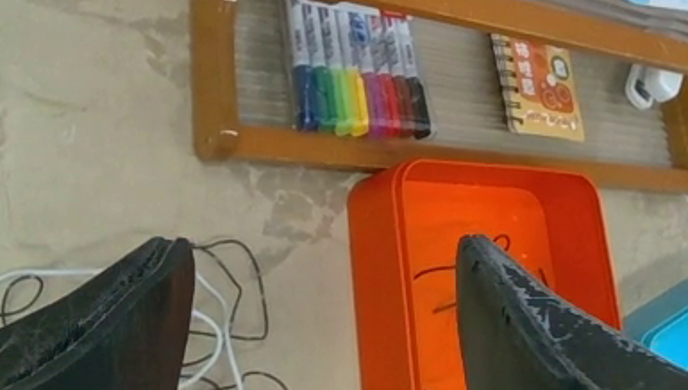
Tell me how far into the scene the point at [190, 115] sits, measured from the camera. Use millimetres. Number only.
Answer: 466
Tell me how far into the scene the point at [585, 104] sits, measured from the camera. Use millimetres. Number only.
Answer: 660
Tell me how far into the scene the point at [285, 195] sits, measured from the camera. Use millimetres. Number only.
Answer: 490
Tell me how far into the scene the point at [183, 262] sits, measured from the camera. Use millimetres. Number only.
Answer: 139
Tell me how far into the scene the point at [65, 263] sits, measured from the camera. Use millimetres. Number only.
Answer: 409
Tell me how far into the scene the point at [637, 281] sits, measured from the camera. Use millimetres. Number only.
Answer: 657
